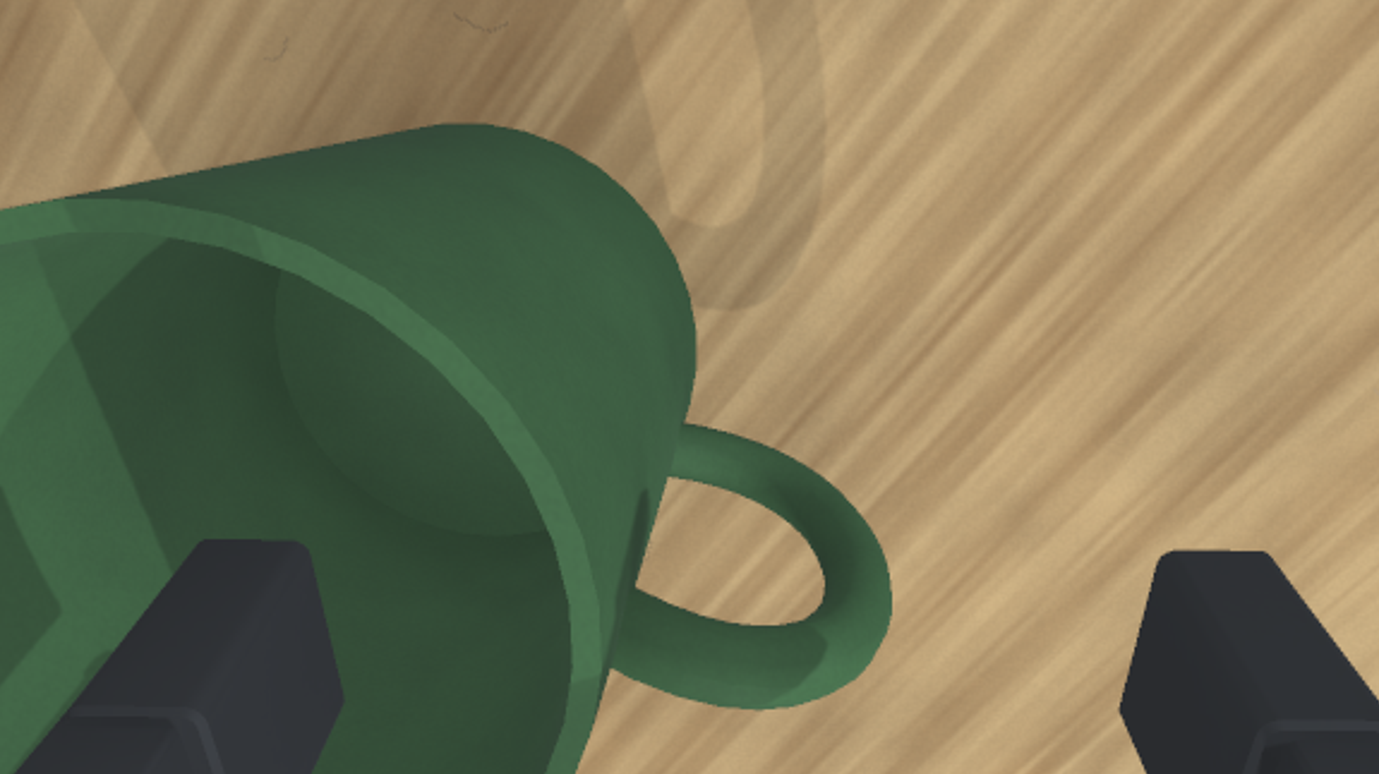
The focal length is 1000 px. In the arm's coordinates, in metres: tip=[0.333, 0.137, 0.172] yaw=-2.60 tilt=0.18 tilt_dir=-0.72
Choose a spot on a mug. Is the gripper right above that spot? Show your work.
Mug: pixel (370, 456)
Where the gripper would land: (765, 324)
Gap right in the picture ≈ -0.081 m
Gap up in the picture ≈ -0.030 m
Picture right, in the arm's axes = (cos(yaw), sin(yaw)) = (cos(-2.60), sin(-2.60)) = (-0.857, -0.516)
Picture up, in the arm's axes = (-sin(yaw), cos(yaw)) = (0.516, -0.857)
Move = gap right × picture right + gap up × picture up = -0.081 × (-0.857, -0.516) + (-0.030) × (0.516, -0.857) = (0.054, 0.068) m
New position = tip + move = (0.333, 0.137) + (0.054, 0.068) = (0.387, 0.205) m
Distance to move = √(0.054² + 0.068²) = 0.087 m
Lined up (within 0.02 m)? 0.087 ≥ 0.02, so no
